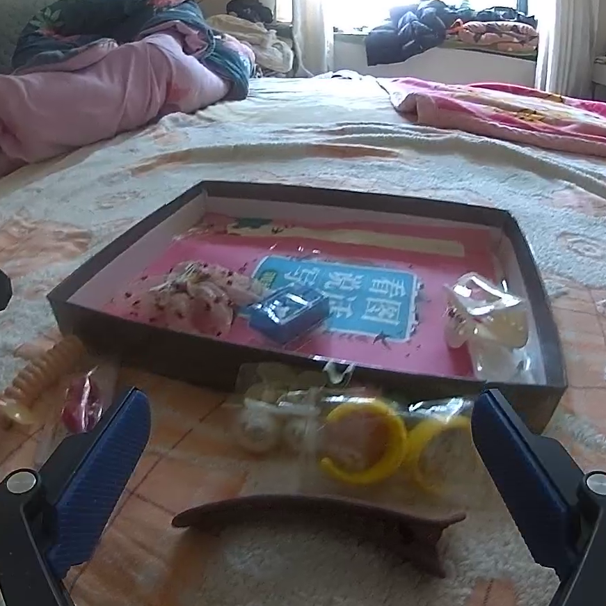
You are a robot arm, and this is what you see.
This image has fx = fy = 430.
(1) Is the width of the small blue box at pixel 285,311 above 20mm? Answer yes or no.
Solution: yes
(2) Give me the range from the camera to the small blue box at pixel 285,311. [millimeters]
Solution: about 246mm
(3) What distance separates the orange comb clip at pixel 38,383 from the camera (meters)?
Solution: about 0.201m
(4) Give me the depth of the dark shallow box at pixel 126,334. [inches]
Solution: about 8.7in
